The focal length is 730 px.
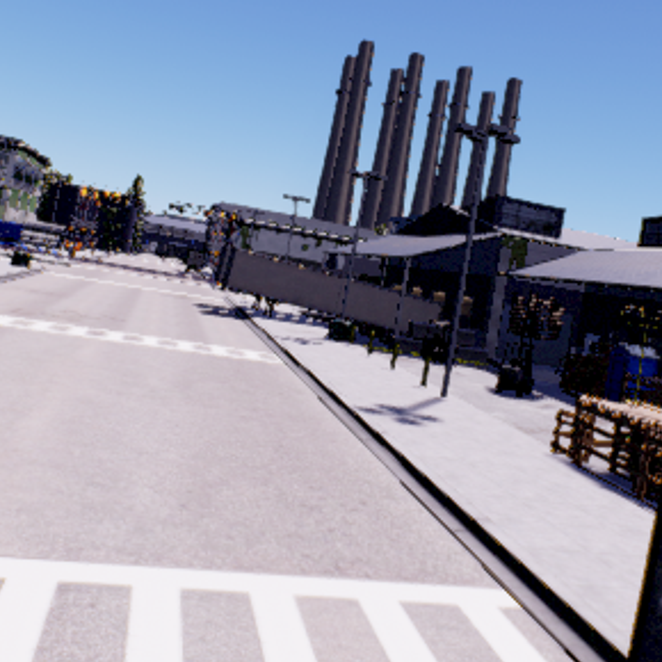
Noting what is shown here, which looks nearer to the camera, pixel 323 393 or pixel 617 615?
pixel 617 615

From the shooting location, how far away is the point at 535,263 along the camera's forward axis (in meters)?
44.7

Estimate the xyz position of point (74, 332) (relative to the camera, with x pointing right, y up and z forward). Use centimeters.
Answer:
(-1001, 13, 2934)

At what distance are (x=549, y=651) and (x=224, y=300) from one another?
5550 centimetres

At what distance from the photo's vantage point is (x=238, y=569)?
10.2 m

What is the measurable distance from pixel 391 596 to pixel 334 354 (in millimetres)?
24404

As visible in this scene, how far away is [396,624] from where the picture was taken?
9369mm

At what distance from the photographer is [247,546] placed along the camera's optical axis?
36.0ft

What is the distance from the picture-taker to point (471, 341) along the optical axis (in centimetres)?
4357

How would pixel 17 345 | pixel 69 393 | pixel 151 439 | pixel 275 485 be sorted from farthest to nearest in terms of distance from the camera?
pixel 17 345, pixel 69 393, pixel 151 439, pixel 275 485

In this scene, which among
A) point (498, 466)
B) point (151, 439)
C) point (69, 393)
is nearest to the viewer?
point (151, 439)

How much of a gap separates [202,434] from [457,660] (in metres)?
9.27

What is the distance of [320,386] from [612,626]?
54.2 feet

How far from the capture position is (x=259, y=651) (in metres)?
8.25

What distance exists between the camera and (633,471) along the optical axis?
16749mm

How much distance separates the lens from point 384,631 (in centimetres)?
914

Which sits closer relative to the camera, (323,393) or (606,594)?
(606,594)

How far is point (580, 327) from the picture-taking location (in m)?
45.8

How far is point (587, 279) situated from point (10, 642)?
32093 millimetres

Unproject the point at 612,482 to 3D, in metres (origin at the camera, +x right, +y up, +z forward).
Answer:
(6.74, -3.50, 17.73)

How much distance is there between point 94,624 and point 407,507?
22.9 feet

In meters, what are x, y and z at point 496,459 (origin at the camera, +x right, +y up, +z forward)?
(4.04, -3.00, 18.05)

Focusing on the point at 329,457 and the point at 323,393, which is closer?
the point at 329,457
